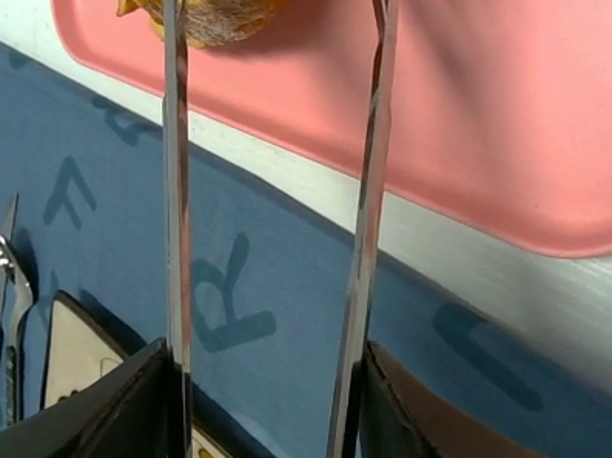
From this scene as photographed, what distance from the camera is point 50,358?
1.190 ft

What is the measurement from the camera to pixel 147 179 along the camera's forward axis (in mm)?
302

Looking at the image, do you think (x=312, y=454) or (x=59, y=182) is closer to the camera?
(x=312, y=454)

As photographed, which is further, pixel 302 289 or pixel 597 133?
pixel 302 289

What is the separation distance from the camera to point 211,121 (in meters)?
0.273

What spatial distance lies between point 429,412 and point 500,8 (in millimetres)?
134

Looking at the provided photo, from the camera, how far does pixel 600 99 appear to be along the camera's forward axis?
169 mm

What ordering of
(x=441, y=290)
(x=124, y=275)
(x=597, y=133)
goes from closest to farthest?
(x=597, y=133), (x=441, y=290), (x=124, y=275)

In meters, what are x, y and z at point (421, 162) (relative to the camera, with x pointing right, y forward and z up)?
(0.038, 0.204, 0.022)

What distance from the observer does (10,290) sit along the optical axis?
0.427 metres

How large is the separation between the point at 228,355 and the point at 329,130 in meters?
0.119

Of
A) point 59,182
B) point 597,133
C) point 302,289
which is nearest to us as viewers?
point 597,133

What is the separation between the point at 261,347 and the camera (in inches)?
10.43

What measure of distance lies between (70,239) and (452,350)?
0.827 feet

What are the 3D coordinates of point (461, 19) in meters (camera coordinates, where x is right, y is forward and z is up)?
(0.047, 0.191, 0.064)

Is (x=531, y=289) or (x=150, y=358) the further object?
(x=531, y=289)

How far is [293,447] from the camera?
10.24 inches

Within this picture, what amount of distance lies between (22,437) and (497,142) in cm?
15.5

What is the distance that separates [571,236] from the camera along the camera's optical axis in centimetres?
17.3

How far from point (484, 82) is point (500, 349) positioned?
83 millimetres

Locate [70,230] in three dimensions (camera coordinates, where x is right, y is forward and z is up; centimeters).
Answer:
(-14.2, 36.0, -0.1)

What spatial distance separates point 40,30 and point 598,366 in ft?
1.096

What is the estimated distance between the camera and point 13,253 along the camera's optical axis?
385mm
